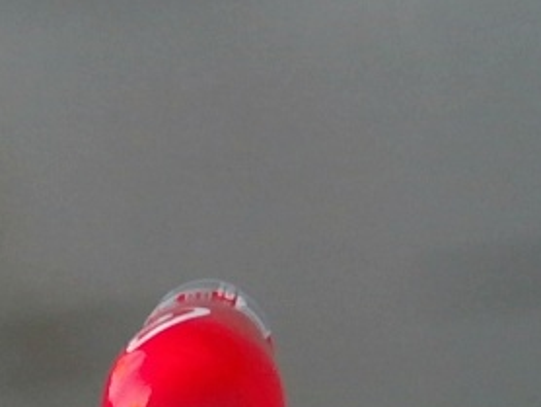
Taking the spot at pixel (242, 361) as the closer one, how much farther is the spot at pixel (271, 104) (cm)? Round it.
About 37 centimetres.
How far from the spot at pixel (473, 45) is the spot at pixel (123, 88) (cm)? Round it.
About 26 centimetres.
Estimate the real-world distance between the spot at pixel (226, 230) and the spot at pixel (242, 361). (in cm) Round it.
About 38 centimetres.
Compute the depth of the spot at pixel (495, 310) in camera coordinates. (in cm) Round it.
About 61 centimetres.
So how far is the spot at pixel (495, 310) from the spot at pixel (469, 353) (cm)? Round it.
About 4 centimetres.
